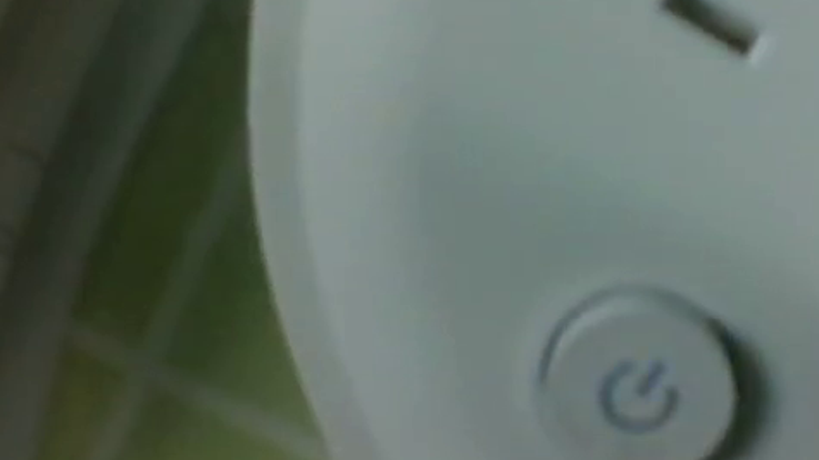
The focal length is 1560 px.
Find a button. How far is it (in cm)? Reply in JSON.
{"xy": [633, 379], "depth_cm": 12.2}
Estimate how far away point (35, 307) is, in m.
0.158
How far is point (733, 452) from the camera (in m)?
0.126
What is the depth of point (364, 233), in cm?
12.5
